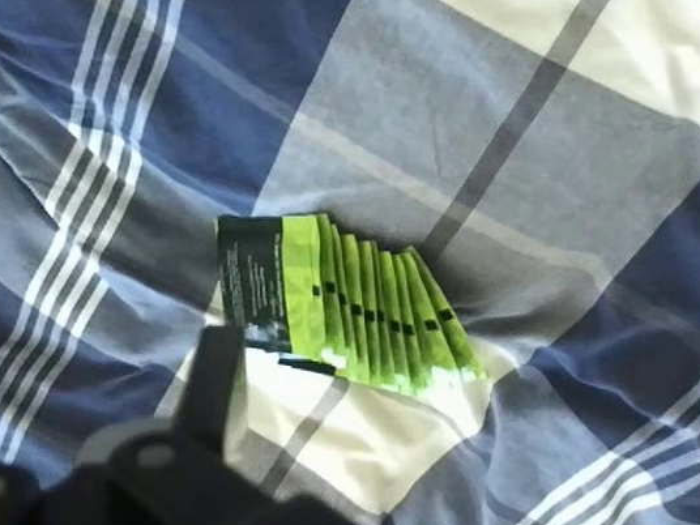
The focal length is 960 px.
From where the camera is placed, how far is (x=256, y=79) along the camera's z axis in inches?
15.63

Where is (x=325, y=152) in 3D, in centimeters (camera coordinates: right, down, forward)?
(-1.0, -4.7, 40.6)

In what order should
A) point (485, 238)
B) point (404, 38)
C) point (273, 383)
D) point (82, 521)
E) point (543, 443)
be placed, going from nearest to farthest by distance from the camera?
point (82, 521)
point (404, 38)
point (485, 238)
point (543, 443)
point (273, 383)

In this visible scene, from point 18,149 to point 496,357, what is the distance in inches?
10.25

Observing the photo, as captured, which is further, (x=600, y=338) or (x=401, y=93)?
(x=600, y=338)

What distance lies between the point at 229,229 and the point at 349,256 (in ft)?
0.23

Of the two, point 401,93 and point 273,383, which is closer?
point 401,93

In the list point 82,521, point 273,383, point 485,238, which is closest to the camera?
point 82,521

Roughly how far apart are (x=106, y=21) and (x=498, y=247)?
0.640 ft

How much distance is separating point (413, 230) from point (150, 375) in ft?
0.65

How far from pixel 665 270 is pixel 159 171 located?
235mm

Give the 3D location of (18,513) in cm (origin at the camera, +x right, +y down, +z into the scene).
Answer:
(-3.5, 2.7, 10.2)

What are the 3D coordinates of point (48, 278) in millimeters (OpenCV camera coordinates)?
(-165, 9, 522)

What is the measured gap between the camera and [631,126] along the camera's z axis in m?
0.36

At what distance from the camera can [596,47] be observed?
0.34 meters

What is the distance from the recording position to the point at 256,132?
1.360 feet

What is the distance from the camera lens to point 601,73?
348 mm

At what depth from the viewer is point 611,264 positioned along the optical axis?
0.39 m

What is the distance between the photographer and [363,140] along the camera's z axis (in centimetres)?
39.6

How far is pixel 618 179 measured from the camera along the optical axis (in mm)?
371

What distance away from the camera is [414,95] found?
0.38 metres

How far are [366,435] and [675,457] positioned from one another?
0.504 feet
